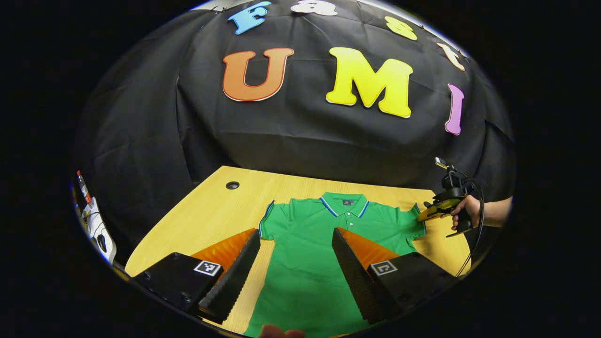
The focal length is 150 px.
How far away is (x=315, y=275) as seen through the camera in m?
0.232

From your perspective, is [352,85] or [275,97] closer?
[352,85]

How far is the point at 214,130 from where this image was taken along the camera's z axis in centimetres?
56.3

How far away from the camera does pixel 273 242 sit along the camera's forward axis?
0.312m

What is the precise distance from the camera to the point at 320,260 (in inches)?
10.61

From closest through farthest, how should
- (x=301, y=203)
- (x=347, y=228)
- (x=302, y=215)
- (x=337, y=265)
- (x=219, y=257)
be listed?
1. (x=219, y=257)
2. (x=337, y=265)
3. (x=347, y=228)
4. (x=302, y=215)
5. (x=301, y=203)

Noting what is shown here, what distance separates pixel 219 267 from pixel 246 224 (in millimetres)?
320

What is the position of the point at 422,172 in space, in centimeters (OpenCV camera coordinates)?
(60.0, 0.9, 55.0)

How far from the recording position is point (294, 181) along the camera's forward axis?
1.936 ft

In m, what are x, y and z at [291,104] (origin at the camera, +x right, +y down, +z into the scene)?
(-0.028, -0.278, 0.500)

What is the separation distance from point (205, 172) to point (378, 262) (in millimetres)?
790

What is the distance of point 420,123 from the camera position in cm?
43.6

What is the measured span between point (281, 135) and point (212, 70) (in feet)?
1.578

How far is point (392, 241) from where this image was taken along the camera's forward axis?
306mm

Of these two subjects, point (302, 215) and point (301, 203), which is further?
point (301, 203)

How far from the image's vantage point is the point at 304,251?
0.950 feet

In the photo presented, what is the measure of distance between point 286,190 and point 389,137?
457 mm

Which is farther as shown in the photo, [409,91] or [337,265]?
[409,91]

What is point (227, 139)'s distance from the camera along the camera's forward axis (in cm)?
58.8

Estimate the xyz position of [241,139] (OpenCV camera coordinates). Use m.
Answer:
(-0.245, -0.151, 0.584)

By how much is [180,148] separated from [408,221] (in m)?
0.969

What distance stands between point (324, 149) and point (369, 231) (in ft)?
1.206

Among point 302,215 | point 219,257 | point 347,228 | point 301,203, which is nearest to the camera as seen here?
point 219,257
